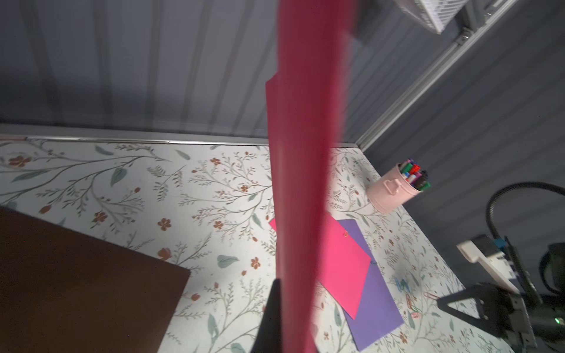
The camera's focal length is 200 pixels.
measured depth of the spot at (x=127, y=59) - 28 cm.
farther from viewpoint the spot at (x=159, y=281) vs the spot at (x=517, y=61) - The spot at (x=517, y=61).
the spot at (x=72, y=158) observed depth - 27 cm.
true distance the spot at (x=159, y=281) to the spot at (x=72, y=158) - 20 cm.
